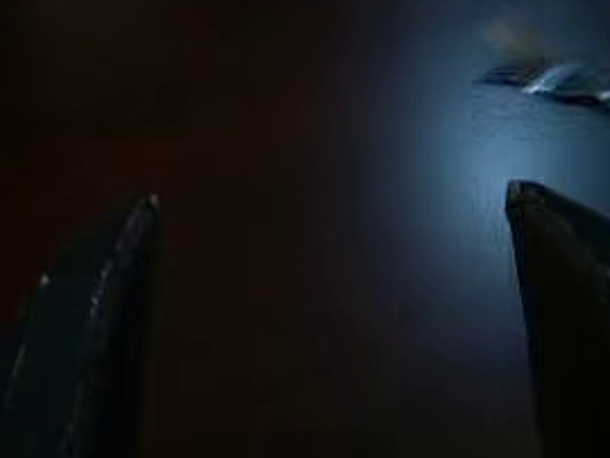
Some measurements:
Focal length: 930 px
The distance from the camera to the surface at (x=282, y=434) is 0.289 meters.
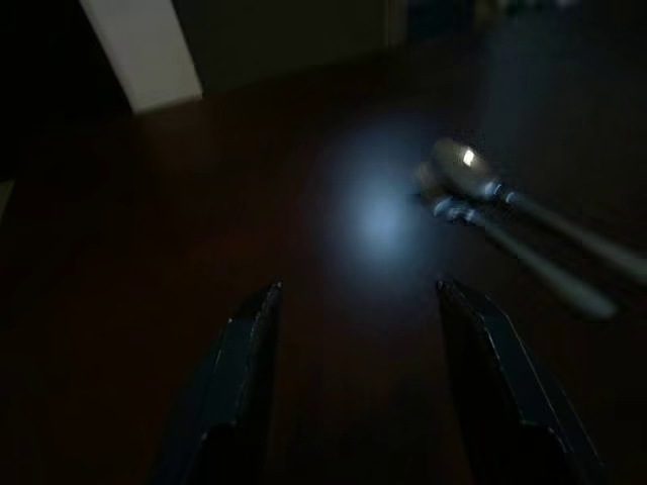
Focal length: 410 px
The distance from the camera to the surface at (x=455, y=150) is 0.311 meters.
